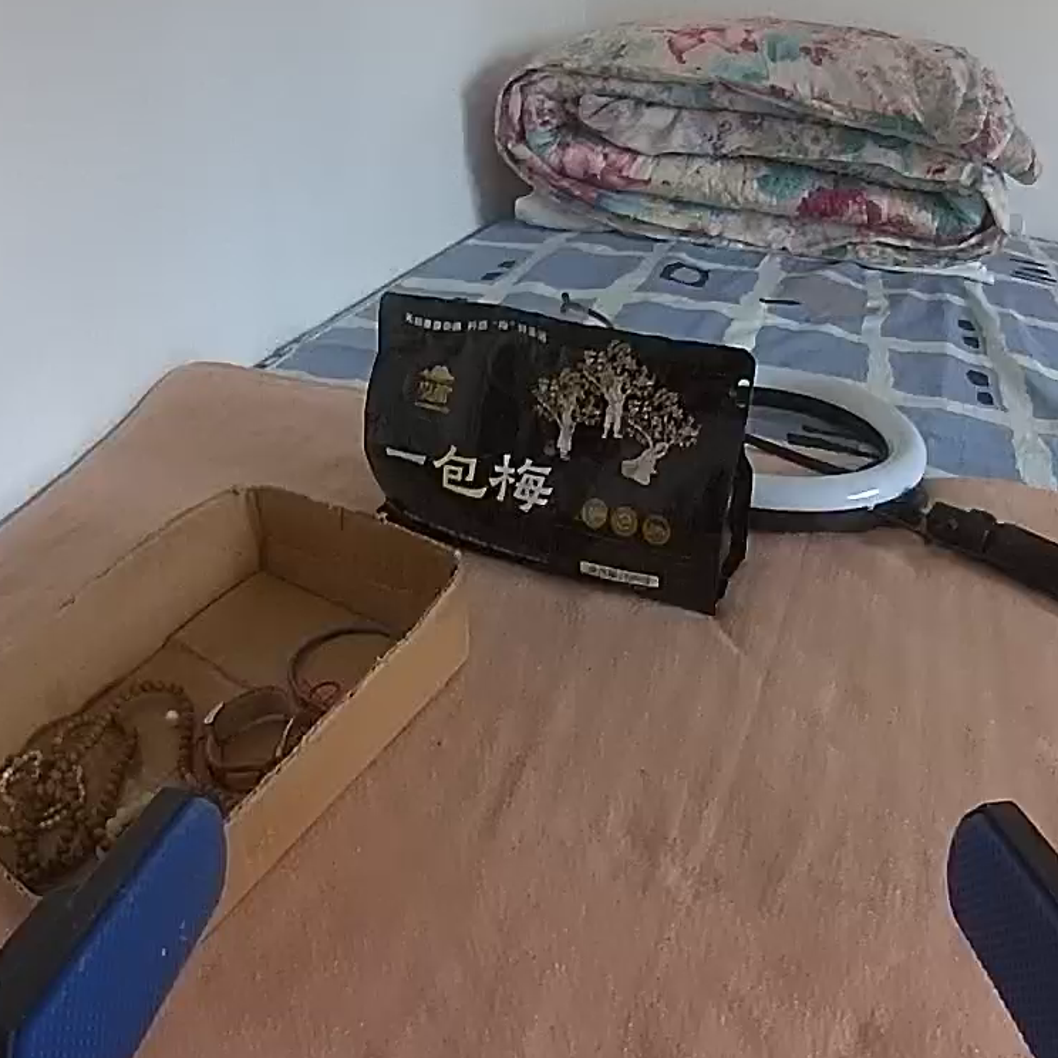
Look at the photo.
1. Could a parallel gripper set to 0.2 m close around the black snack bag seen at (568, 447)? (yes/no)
Yes
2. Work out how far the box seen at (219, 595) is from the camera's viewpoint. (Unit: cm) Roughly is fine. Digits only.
49
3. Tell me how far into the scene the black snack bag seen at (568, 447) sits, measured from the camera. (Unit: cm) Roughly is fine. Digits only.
50
